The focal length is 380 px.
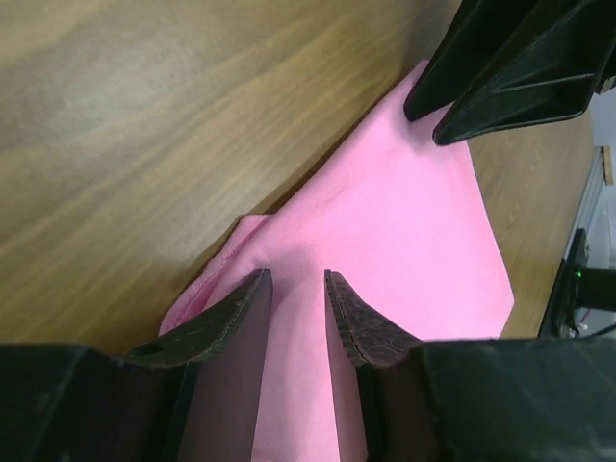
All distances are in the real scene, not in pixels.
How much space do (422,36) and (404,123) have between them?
66mm

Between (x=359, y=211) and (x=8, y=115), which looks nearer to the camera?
(x=8, y=115)

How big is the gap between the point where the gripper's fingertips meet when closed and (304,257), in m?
0.025

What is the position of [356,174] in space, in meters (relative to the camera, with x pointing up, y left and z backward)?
(0.032, -0.024, -0.197)

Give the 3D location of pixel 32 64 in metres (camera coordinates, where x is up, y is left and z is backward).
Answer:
(0.047, 0.076, -0.102)

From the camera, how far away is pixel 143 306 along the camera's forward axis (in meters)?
0.127

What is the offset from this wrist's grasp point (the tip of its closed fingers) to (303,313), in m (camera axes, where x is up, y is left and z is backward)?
(-0.019, -0.003, -0.024)

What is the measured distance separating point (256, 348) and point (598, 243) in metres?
0.822

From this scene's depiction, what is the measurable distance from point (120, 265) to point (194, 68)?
74 mm

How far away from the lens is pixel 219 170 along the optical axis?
14.4 cm

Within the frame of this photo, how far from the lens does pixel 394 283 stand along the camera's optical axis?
225 millimetres

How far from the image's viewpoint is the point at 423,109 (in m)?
0.217

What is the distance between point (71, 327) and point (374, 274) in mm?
147

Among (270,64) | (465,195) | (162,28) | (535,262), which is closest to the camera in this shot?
(162,28)

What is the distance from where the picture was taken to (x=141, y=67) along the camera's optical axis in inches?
4.80

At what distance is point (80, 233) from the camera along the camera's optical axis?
0.112 meters

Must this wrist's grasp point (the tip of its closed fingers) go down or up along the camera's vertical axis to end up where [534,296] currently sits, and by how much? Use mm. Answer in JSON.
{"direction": "down", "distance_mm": 56}

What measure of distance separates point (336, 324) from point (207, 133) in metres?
0.088

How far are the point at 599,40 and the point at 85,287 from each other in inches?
9.36

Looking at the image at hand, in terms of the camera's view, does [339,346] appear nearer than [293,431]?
Yes

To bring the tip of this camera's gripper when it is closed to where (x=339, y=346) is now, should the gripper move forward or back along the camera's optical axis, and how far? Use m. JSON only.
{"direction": "back", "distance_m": 0.063}

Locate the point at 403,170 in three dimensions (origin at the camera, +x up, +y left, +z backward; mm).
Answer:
(40, -56, -228)

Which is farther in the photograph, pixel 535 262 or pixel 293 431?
pixel 535 262

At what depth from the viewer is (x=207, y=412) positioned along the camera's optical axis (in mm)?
66

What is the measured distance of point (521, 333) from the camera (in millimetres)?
417

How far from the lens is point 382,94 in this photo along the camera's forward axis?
215mm

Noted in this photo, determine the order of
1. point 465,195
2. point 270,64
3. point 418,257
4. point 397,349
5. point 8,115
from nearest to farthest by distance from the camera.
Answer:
point 397,349, point 8,115, point 270,64, point 418,257, point 465,195
